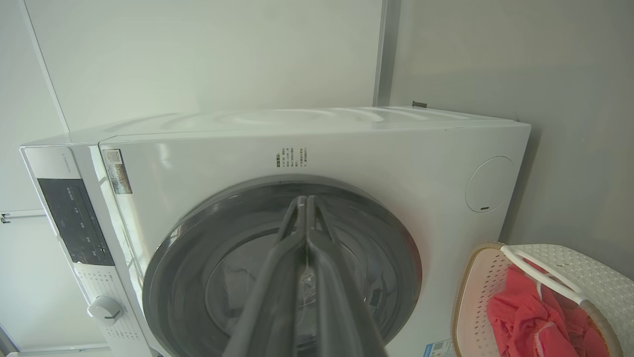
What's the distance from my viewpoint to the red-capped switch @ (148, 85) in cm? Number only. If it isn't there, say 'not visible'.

not visible

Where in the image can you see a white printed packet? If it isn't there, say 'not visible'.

not visible

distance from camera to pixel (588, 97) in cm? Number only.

35.7

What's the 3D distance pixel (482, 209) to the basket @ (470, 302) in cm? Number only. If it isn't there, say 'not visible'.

18.7

